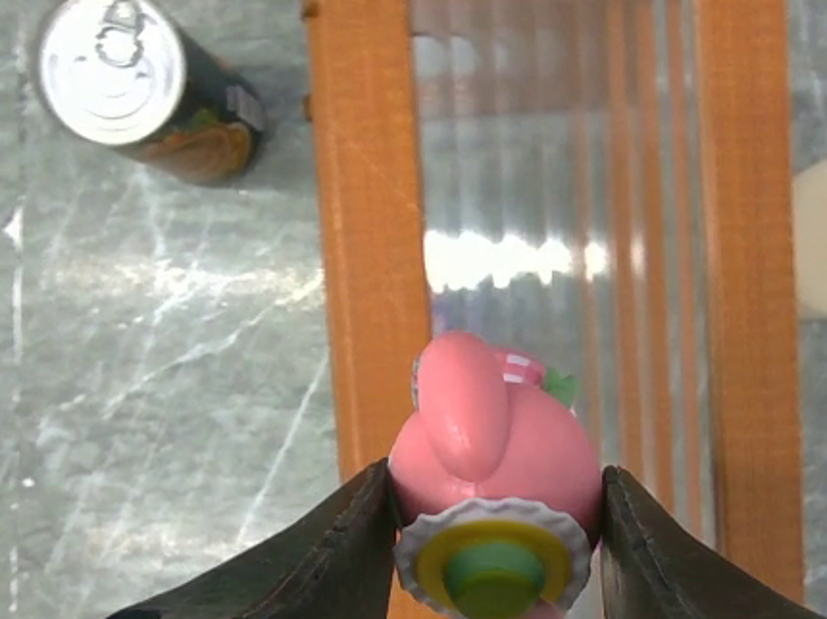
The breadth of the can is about 6.4 cm.
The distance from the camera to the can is 35.6 cm.
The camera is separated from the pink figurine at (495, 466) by 12.7 cm.
